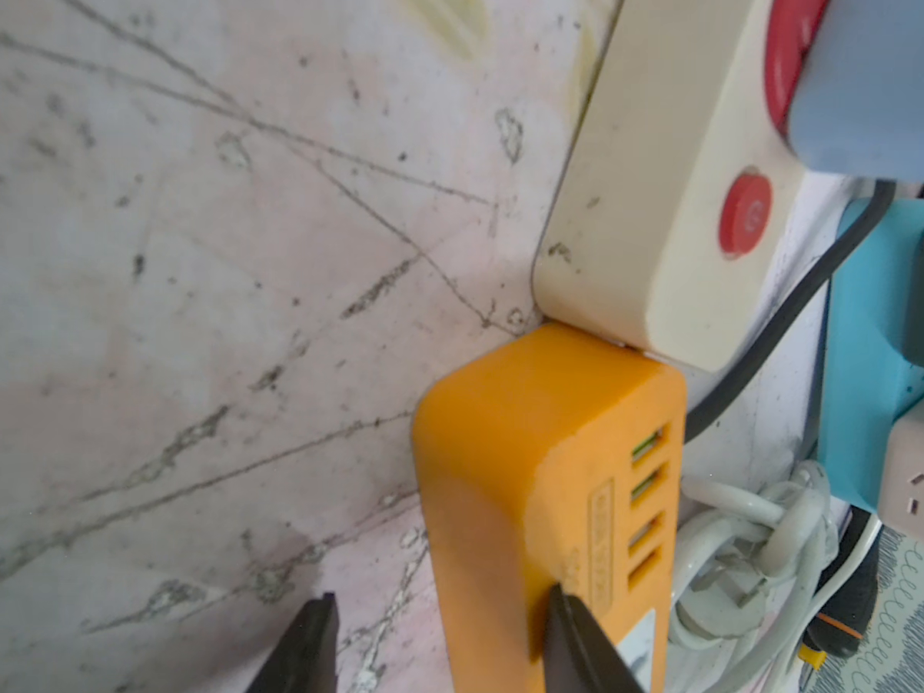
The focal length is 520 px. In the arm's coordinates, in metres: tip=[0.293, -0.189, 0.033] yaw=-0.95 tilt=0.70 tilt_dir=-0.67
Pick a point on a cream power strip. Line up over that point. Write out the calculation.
Cream power strip: pixel (684, 173)
Spot straight below the gripper: (384, 569)
Gap right in the picture: about 0.046 m
Gap up in the picture: about 0.075 m
Picture right, in the arm's axes = (cos(yaw), sin(yaw)) = (cos(-0.95), sin(-0.95)) = (0.582, -0.813)
Picture up, in the arm's axes = (-sin(yaw), cos(yaw)) = (0.813, 0.582)
Move = gap right * picture right + gap up * picture up = 0.046 * (0.582, -0.813) + 0.075 * (0.813, 0.582) = (0.088, 0.006) m
New position = tip + move = (0.293, -0.189) + (0.088, 0.006) = (0.381, -0.183) m
Distance to move = sqrt(0.088^2 + 0.006^2) = 0.088 m
Lined up before the move (within 0.02 m)? 0.088 >= 0.02, so no
